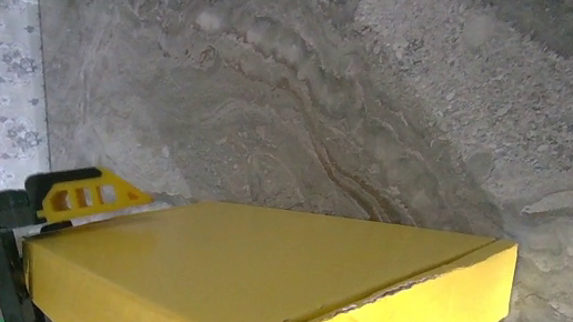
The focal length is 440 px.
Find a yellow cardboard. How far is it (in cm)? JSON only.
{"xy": [149, 289], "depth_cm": 13.1}
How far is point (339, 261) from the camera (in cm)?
14.5
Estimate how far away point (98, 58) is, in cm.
48.6
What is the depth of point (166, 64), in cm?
36.9
